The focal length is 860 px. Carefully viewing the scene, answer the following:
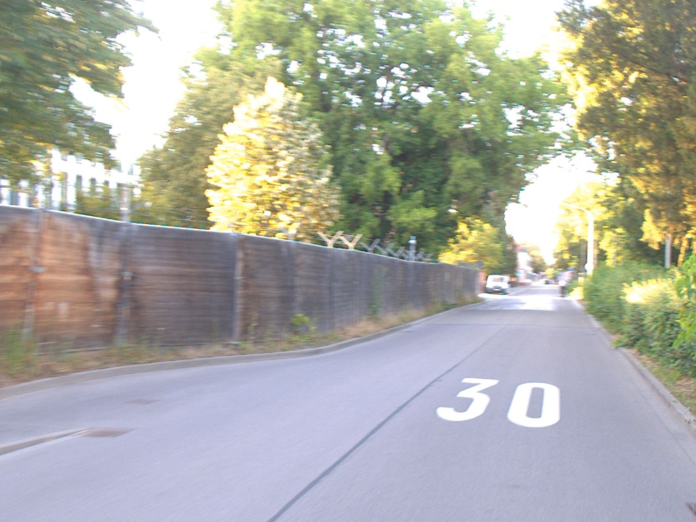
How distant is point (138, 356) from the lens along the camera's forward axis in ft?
48.7

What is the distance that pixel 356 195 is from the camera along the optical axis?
152 ft

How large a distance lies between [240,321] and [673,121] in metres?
9.27

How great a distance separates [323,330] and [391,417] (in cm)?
1134

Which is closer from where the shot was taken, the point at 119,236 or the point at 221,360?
the point at 119,236

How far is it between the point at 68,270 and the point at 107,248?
1.06 m

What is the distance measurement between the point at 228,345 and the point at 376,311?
9.21m

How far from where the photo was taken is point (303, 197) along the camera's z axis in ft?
83.1

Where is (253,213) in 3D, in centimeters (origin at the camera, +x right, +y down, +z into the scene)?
(-279, -133, 2536)

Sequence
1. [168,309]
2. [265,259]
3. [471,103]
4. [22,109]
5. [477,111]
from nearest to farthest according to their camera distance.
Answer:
[22,109]
[168,309]
[265,259]
[477,111]
[471,103]

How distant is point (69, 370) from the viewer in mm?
12894

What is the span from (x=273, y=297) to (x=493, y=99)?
2547cm

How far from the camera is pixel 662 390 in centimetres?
1132

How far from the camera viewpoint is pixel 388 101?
1709 inches

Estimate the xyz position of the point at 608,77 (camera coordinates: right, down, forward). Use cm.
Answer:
(563, -377, 1857)

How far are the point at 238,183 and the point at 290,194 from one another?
2.44 m

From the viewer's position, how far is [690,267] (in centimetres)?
940

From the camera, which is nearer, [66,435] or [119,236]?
[66,435]

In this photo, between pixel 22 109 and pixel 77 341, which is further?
pixel 77 341

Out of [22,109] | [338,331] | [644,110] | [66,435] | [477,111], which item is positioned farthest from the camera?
[477,111]

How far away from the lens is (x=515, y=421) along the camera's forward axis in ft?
31.0

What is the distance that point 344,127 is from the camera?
4298cm

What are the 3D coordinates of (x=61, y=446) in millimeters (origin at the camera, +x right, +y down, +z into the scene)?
(-2691, 1656, 8071)
